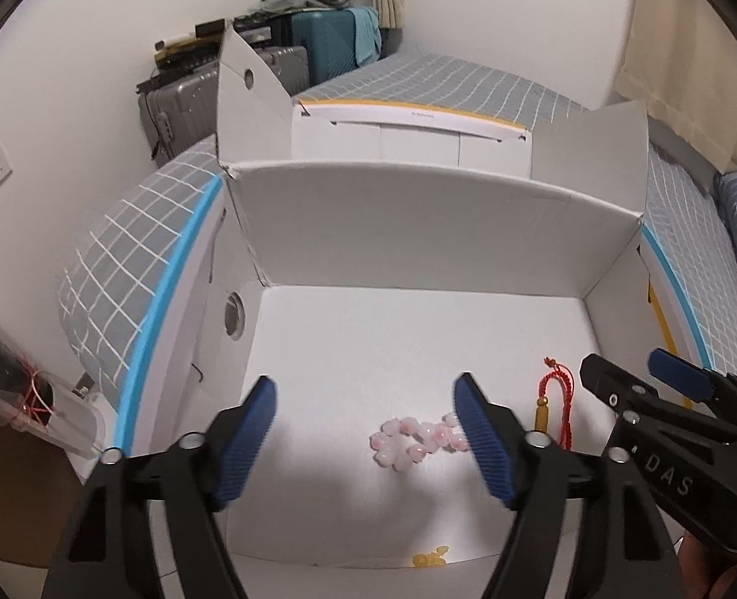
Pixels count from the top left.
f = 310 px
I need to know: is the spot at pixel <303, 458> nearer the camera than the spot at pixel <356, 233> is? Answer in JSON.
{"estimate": true}
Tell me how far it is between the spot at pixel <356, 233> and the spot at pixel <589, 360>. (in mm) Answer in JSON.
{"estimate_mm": 169}
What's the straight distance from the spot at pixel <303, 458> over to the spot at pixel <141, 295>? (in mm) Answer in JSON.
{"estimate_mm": 228}
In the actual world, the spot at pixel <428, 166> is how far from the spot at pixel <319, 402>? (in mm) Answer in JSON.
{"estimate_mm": 173}
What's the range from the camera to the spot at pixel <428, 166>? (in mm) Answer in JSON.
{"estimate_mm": 170}
